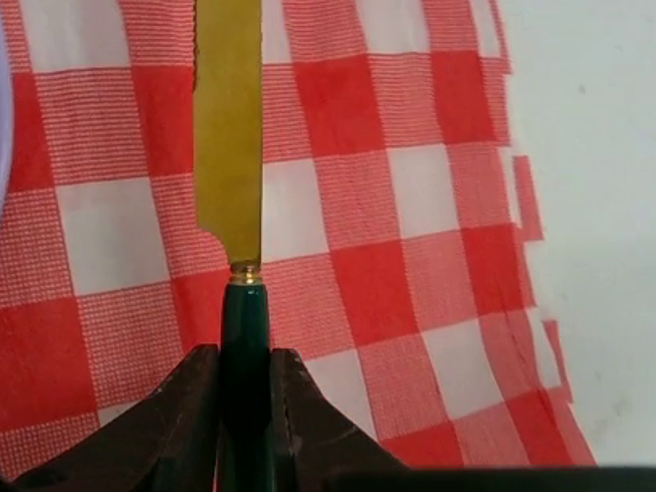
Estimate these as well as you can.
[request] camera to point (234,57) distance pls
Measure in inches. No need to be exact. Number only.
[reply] 6
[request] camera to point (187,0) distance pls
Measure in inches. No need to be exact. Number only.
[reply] 8
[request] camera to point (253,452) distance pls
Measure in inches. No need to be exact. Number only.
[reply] 6
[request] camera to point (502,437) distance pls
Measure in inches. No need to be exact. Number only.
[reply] 9
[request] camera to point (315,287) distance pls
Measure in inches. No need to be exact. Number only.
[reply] 8
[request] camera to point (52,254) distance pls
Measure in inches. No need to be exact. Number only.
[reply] 7
